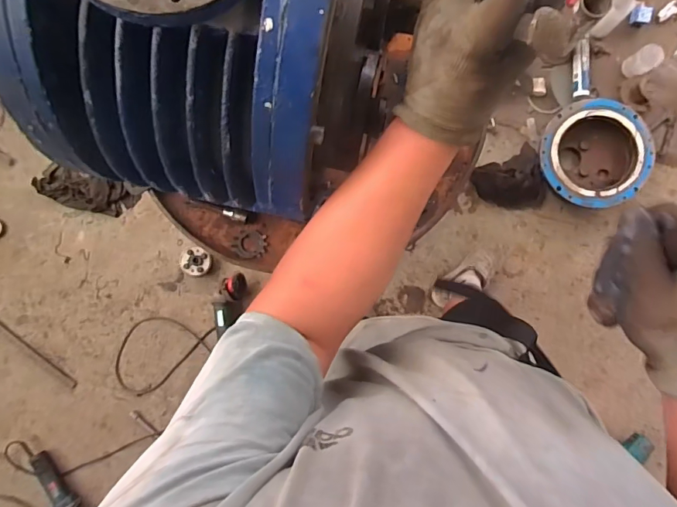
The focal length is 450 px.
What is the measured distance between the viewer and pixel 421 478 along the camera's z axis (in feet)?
0.91

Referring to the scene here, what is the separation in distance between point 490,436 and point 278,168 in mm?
272

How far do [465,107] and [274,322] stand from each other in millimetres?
236

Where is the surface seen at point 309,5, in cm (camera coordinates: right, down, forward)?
(-2.0, -17.2, 31.4)

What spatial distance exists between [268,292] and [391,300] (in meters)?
1.22

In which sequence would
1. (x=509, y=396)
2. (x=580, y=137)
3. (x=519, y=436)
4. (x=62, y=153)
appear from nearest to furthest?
1. (x=519, y=436)
2. (x=509, y=396)
3. (x=62, y=153)
4. (x=580, y=137)

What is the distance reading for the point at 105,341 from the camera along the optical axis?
5.327ft

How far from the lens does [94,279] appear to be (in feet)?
5.22

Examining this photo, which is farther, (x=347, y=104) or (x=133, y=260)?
(x=133, y=260)

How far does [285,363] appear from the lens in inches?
14.27

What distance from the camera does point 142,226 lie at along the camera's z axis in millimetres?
1599

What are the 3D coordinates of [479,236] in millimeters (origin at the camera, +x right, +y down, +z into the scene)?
(490, -58, 1572)

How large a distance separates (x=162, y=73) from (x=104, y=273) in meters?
1.42

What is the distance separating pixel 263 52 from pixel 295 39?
2.6 cm

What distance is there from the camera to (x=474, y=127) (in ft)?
1.22

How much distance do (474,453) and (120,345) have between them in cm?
159.2

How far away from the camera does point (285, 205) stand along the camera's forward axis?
0.44 m

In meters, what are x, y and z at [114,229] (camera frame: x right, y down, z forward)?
(-0.788, -0.086, 1.600)

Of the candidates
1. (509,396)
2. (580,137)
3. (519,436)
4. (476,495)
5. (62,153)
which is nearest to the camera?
(476,495)

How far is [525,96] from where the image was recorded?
1.56 meters

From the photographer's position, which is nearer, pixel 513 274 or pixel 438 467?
pixel 438 467

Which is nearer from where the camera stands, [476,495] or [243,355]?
[476,495]

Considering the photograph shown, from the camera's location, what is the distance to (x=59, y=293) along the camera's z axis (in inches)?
63.00
